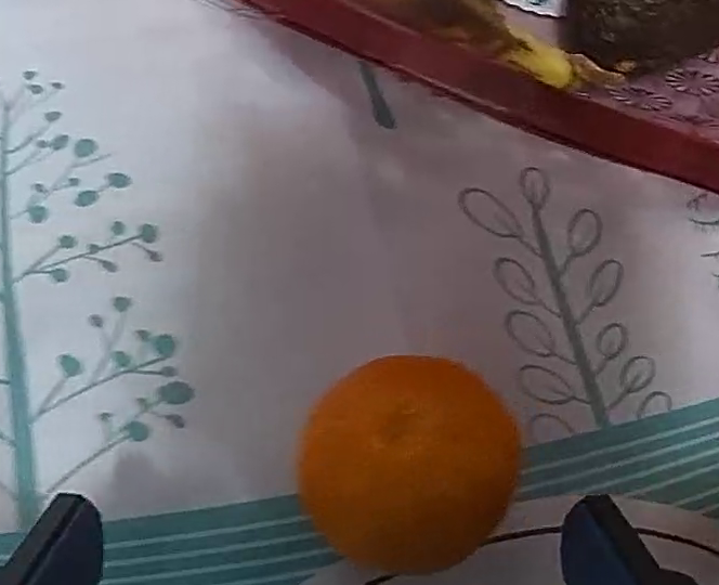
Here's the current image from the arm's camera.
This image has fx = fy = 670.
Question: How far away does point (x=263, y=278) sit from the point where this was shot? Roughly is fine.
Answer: I'd say 15 cm.

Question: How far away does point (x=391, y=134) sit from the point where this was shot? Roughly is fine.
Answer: I'd say 17 cm.

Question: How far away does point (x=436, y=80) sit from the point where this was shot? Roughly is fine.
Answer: I'd say 9 cm.

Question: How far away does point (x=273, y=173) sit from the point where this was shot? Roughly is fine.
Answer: I'd say 16 cm.

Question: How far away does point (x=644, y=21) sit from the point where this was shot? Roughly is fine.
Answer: I'd say 16 cm.

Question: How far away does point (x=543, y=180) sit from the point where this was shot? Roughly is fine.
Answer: I'd say 17 cm.

